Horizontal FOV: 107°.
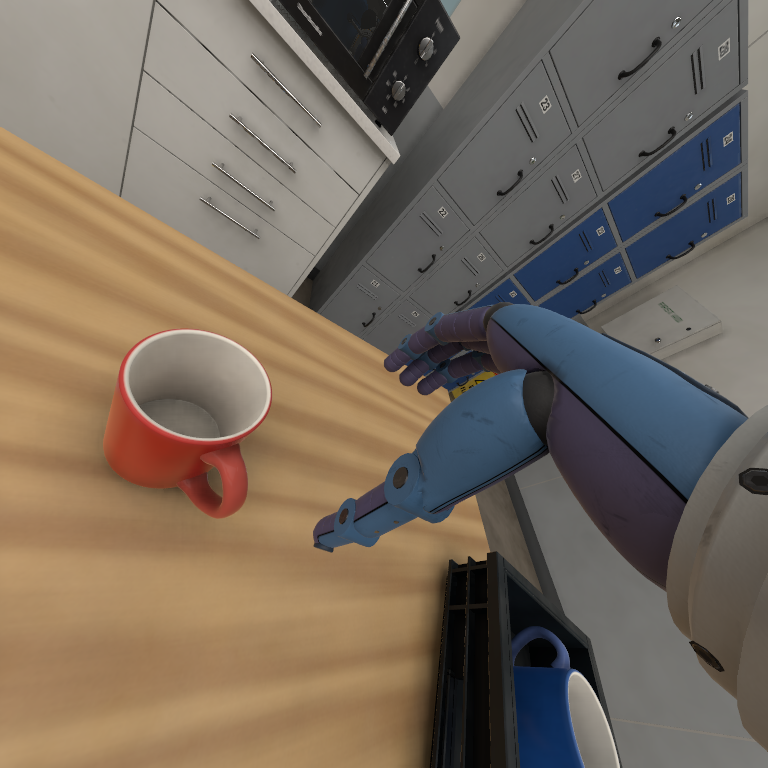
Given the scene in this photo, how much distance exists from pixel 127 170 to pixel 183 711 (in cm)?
132.7

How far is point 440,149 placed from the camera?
1.112 metres

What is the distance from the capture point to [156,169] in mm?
891

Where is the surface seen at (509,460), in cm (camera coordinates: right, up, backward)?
(3.7, -2.3, -8.3)

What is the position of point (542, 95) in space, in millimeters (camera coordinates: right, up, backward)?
(518, 943, -916)

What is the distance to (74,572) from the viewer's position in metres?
0.160

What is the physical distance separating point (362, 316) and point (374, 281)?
22.7 centimetres

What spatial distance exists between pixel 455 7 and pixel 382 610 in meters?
1.808

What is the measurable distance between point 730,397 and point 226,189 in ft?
8.782

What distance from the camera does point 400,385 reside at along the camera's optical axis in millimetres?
504

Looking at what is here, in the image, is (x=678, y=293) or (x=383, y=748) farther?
(x=678, y=293)

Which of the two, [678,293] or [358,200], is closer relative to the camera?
[358,200]

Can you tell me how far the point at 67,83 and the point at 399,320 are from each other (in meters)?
1.340

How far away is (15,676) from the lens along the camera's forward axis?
133 mm

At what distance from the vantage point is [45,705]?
13.5 cm

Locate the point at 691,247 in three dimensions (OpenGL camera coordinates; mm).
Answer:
(1520, 675, -1384)

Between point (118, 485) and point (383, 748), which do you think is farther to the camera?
point (383, 748)

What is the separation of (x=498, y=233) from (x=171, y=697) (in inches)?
60.33

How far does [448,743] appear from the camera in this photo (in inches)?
9.12

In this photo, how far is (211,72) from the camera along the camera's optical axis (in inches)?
29.14

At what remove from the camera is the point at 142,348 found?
15.5cm

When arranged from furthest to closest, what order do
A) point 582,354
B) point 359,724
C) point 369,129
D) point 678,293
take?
1. point 678,293
2. point 369,129
3. point 359,724
4. point 582,354

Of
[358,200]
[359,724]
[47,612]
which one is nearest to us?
[47,612]
